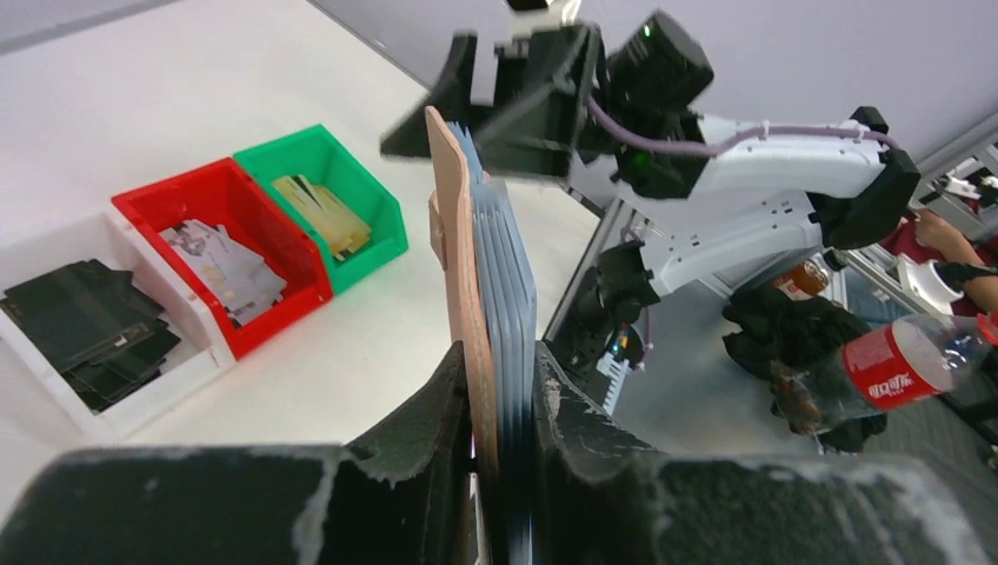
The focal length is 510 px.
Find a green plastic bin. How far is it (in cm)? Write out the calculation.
Position in the image: (306, 153)
Edges: (284, 137), (381, 266)
Apparent size = √((381 − 284)² + (266 − 137)²) = 161 px
True size ≈ 18.4 cm
Distance from the camera = focal length × true size ÷ apparent size = 510 × 18.4 ÷ 161 = 58.3 cm
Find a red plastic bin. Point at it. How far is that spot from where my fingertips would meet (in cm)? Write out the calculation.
Where the fingertips would meet: at (500, 347), depth ≈ 14.9 cm
Red plastic bin: at (213, 194), depth ≈ 54.5 cm
Forward = object depth − fingertip depth = 54.5 − 14.9 = 39.6 cm
Right of the fingertips ≈ -31.4 cm
Down from the fingertips ≈ -11.5 cm
Distance = √(forward² + right² + down²) = √(39.6² + (-31.4)² + (-11.5)²) = 51.8 cm
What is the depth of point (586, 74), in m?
0.326
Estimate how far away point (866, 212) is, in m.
0.500
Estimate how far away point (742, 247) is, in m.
0.578
